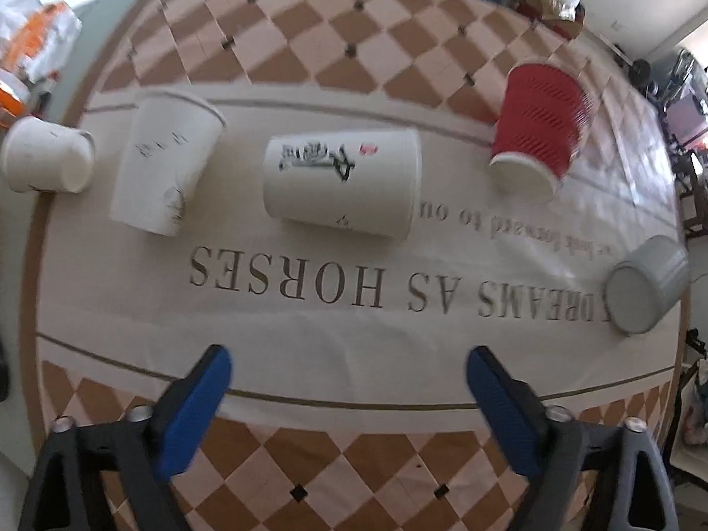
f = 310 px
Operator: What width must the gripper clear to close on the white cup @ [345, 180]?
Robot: 5.8 centimeters
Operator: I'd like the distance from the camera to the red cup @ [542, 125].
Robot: 18.8 centimeters
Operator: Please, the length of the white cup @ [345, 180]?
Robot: 8.9 centimeters
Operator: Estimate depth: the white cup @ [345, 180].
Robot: 16.7 centimeters
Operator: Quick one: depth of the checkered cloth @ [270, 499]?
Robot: 19.4 centimeters
